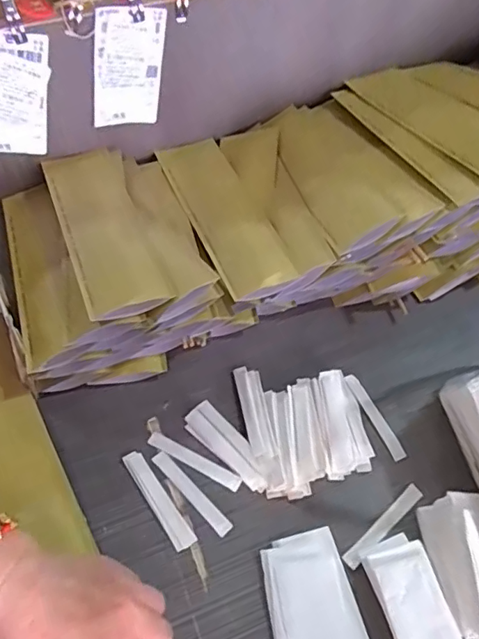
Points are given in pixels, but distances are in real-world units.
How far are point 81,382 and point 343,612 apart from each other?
0.30 meters

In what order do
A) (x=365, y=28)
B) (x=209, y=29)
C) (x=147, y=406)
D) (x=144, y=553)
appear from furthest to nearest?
(x=365, y=28) > (x=209, y=29) > (x=147, y=406) > (x=144, y=553)

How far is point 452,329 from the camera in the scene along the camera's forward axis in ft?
1.79

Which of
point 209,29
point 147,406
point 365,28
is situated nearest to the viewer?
point 147,406

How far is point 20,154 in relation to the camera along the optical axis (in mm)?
605

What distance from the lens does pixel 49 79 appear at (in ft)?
1.82

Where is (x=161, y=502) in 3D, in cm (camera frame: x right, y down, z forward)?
(-6.7, 15.7, 45.9)

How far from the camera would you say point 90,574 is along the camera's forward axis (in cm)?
33.9

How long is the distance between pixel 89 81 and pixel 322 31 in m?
0.27

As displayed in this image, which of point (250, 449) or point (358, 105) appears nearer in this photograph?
point (250, 449)

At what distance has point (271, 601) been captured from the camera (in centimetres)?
41.7

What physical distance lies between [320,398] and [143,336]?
177 mm

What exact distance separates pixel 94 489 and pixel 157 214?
0.926 ft

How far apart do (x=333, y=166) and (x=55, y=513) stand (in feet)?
1.50

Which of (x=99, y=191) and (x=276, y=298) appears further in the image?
(x=99, y=191)

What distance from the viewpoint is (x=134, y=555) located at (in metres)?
0.44

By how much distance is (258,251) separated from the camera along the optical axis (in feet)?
1.80

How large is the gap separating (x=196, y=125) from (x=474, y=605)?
0.58 m

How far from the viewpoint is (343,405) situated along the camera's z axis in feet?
1.66

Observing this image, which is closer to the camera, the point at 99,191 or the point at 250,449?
the point at 250,449

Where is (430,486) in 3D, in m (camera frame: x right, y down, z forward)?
(0.169, 0.147, 0.474)

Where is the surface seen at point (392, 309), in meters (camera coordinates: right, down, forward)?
(0.164, -0.012, 0.574)

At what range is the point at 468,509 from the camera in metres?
0.43
